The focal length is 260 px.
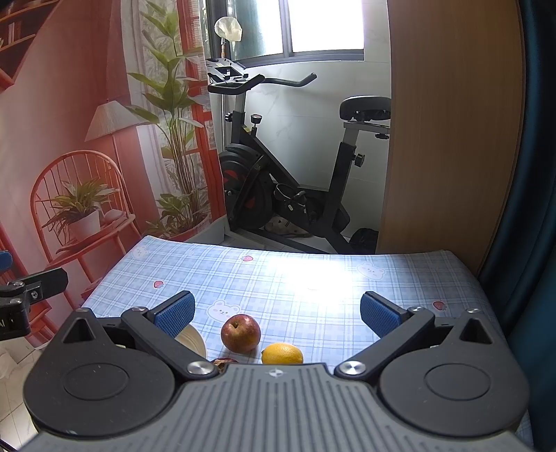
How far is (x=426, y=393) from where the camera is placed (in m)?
0.042

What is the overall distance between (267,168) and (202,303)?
0.869 meters

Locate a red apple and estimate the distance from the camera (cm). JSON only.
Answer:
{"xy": [241, 333], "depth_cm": 38.1}

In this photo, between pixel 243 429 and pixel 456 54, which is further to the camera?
pixel 456 54

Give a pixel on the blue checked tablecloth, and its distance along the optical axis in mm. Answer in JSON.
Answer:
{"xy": [295, 278], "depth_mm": 557}

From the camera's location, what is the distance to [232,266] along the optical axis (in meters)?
0.604

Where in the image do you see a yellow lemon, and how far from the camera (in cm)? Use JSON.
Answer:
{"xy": [282, 353], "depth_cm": 34.9}

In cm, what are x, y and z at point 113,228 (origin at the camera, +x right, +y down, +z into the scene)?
(-63.9, 0.0, 90.6)

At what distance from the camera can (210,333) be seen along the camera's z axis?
444mm

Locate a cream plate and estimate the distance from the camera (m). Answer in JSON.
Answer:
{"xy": [193, 342], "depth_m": 0.402}

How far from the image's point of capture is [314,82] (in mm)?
1146

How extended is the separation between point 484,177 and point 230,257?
0.643 meters

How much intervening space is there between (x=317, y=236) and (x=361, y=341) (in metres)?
0.840

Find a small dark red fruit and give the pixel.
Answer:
[224,362]

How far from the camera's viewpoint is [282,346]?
36.2 cm

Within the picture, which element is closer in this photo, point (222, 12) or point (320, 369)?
point (320, 369)

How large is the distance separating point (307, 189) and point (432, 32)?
858mm

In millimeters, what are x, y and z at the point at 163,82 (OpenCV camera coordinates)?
(-448, -597, 879)

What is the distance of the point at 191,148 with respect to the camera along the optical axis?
3.651 feet

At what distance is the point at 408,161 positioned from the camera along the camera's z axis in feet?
1.846

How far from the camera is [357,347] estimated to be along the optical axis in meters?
0.396

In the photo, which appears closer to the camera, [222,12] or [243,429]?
[243,429]
